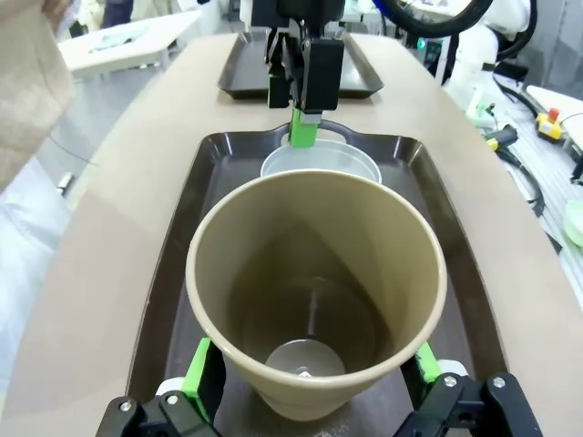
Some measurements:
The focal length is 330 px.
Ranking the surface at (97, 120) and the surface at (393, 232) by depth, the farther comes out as the surface at (97, 120).
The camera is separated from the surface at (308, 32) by 235mm.
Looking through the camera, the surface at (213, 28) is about 4199mm away.
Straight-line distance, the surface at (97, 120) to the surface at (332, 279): 2855mm.
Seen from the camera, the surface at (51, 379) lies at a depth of 209mm.
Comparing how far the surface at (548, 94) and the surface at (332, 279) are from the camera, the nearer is the surface at (332, 279).
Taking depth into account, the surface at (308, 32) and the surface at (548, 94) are 1213mm apart.
